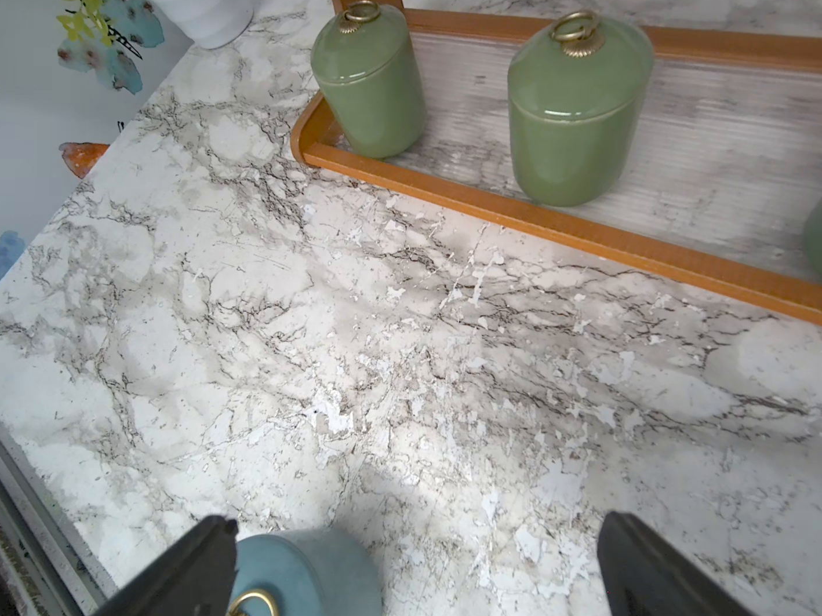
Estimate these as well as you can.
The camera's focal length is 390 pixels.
Grasp planning: width of the green canister located at x=580, y=68?
I'd estimate 7.1 cm.
What distance is the green canister located at x=580, y=68 from the camera at?
That's 20.0 cm.
